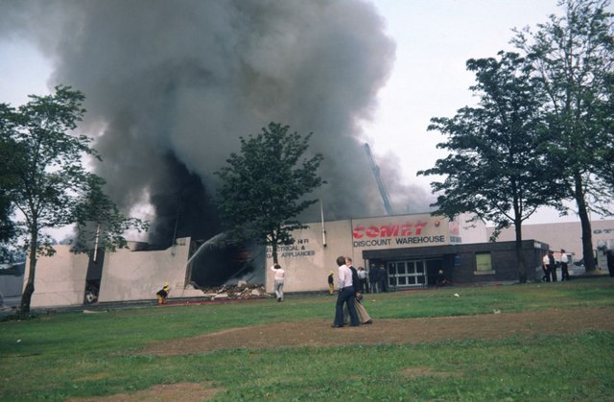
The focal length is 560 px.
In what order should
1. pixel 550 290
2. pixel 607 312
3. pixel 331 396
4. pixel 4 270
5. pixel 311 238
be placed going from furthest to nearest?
pixel 311 238 > pixel 4 270 > pixel 550 290 > pixel 607 312 > pixel 331 396

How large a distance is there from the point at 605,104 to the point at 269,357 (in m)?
23.2

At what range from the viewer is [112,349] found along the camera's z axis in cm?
1275

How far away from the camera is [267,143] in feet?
126

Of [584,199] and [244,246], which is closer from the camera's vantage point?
[584,199]

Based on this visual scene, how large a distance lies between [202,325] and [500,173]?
81.8ft

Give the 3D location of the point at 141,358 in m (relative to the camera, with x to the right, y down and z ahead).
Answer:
(-3.14, 2.98, 10.66)

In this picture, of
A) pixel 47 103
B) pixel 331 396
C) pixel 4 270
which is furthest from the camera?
pixel 4 270

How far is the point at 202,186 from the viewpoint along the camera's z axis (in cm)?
6550

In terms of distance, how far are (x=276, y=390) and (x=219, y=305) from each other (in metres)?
26.5

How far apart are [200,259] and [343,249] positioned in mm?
16528

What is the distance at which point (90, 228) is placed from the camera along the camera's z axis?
55438 millimetres

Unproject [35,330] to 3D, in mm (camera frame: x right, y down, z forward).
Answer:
(-10045, 4783, 20781)

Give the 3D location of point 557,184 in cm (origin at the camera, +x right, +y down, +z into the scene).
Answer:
(1615, -105, 3622)

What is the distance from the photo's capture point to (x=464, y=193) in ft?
127

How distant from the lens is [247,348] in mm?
11289

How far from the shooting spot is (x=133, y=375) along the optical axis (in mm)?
8852

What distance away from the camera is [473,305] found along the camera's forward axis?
18828 millimetres

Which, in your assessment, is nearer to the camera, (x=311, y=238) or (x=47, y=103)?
(x=47, y=103)

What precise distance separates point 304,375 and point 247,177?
98.9 feet

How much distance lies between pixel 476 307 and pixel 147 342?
402 inches

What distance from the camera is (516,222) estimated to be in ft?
124

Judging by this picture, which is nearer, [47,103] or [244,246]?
[47,103]
